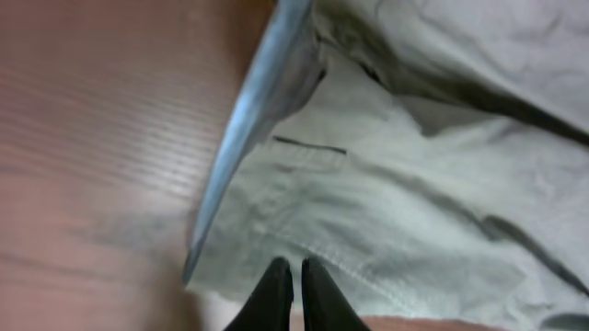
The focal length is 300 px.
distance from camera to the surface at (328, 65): 19.7 cm
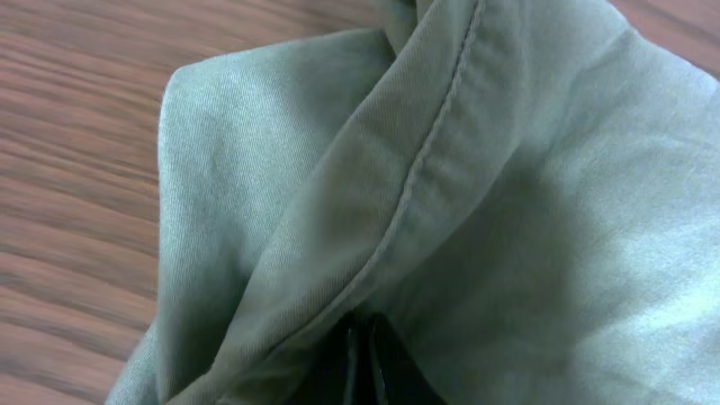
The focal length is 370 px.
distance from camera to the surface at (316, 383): 6.0 cm
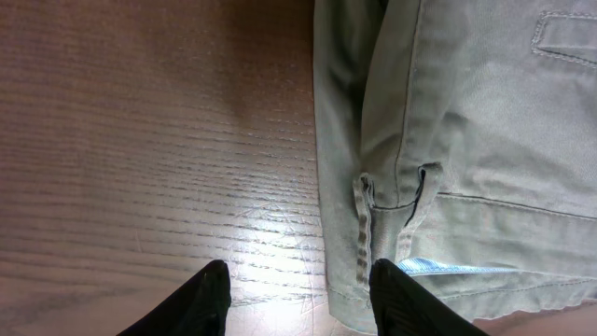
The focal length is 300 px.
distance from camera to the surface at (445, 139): 15.2 cm
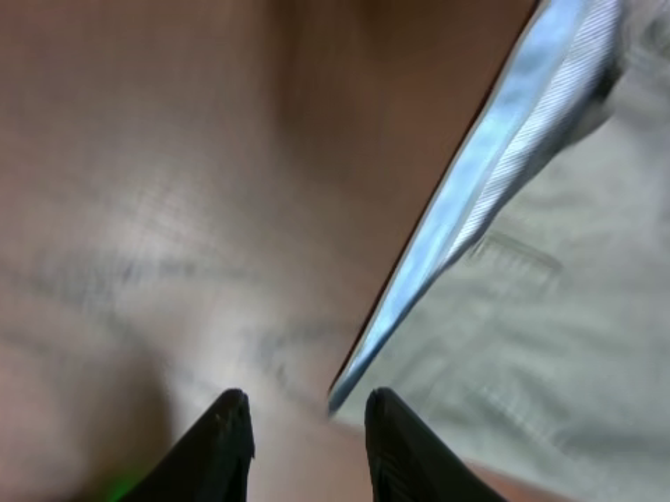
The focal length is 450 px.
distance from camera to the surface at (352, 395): 24.1 cm
